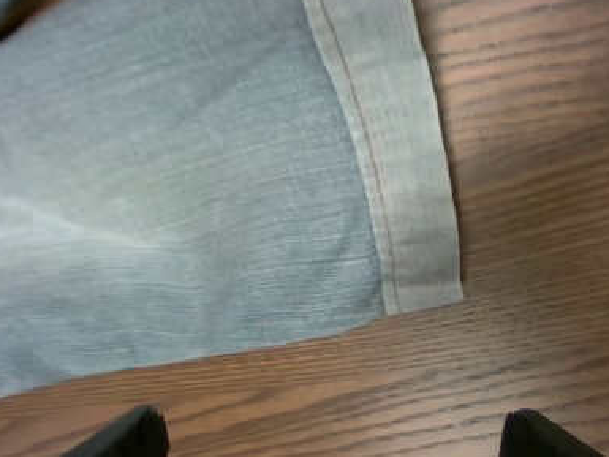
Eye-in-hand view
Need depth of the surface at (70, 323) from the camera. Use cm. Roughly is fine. Approx. 29 cm
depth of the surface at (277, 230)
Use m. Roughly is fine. Approx. 0.24 m
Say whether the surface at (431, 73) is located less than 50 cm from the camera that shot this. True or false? True
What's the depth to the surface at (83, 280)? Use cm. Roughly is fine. Approx. 28 cm
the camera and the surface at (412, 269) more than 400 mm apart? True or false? False
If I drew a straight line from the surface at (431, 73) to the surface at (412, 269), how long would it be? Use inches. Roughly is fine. Approx. 3 in
